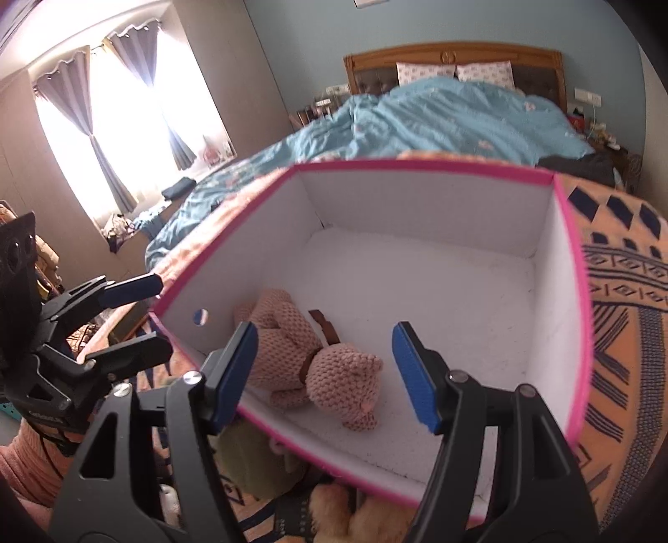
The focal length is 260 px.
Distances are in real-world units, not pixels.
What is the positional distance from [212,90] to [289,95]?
0.90m

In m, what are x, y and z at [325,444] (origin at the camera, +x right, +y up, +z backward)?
(0.001, -0.133, -0.153)

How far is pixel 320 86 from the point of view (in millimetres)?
2132

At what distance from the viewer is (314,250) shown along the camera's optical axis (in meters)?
0.34

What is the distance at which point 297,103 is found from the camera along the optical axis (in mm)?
2423

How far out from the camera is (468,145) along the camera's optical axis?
680 mm

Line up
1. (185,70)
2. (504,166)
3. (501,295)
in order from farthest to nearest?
(185,70) → (501,295) → (504,166)

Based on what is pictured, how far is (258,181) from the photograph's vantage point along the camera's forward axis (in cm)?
64.3

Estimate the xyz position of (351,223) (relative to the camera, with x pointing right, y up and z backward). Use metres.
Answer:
(0.036, 0.049, -0.330)

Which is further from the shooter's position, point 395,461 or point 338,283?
point 338,283

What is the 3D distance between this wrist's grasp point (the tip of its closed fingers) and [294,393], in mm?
91

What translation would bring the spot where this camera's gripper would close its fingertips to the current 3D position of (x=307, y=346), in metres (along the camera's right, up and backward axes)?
(-0.013, -0.027, -0.057)

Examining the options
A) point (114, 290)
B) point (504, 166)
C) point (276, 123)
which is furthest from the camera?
point (276, 123)

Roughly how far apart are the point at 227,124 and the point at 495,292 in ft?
8.36

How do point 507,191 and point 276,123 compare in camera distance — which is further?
point 276,123

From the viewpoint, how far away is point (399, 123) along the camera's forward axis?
0.91 m

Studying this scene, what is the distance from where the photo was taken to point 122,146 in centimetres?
157.3

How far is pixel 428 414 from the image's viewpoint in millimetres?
64

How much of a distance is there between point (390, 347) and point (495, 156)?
2.508 feet

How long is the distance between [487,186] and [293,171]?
0.22 metres

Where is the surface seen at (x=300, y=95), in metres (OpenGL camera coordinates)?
(-0.246, 1.772, -2.320)

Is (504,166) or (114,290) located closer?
(114,290)

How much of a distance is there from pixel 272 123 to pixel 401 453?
2.91 m

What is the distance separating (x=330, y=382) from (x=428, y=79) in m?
1.82

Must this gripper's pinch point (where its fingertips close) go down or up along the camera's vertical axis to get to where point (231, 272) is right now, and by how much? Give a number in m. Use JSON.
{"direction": "up", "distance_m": 0.025}

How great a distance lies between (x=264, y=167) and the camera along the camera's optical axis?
108.3cm

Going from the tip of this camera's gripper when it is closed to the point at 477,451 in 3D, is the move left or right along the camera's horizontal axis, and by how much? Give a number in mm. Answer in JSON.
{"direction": "right", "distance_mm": 35}
